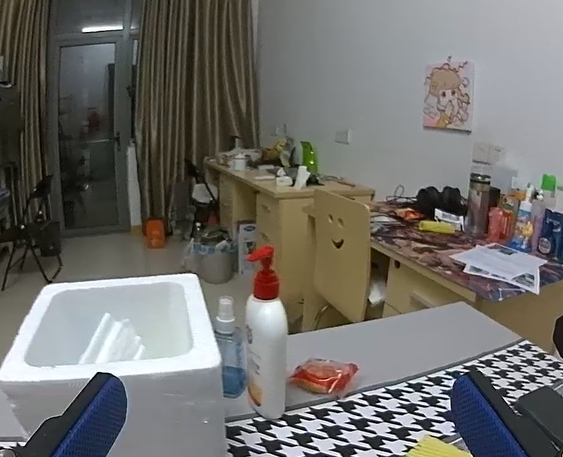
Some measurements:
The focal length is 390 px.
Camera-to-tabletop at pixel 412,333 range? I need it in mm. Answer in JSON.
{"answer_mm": 616}

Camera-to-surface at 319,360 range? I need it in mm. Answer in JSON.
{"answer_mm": 509}

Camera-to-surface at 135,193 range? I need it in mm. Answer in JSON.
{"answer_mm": 3733}

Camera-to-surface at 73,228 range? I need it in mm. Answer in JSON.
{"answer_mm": 3628}

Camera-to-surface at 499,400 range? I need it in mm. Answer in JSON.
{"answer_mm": 82}

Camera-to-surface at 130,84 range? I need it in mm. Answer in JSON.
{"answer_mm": 3500}

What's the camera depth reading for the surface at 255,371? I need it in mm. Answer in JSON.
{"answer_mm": 409}

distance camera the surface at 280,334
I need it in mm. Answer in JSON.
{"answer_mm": 393}

